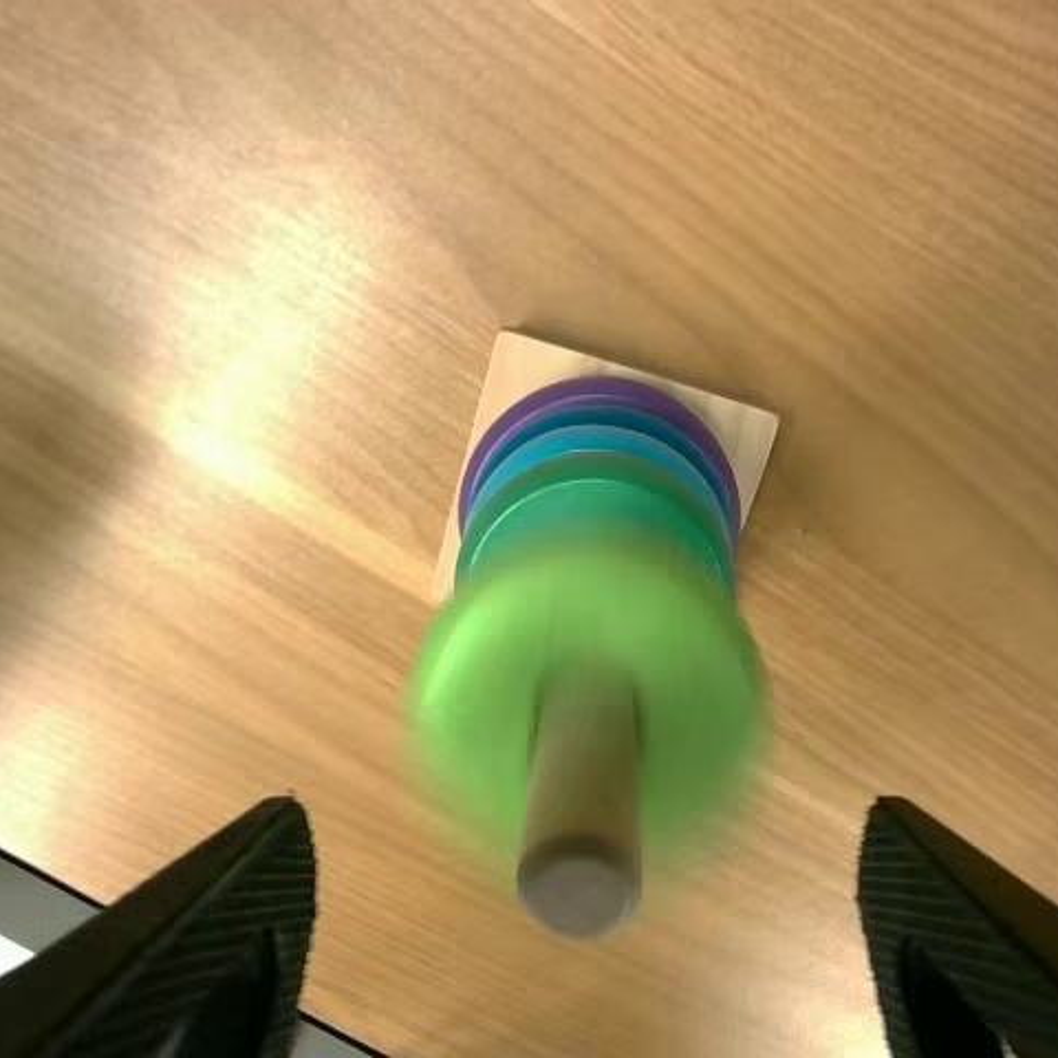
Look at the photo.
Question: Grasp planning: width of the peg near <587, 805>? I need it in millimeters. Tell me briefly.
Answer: Side to side, the width of the peg near <587, 805> is about 13 millimeters.

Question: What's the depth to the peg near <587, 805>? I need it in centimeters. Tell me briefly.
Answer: The distance from the camera to the peg near <587, 805> is 9.6 centimeters.

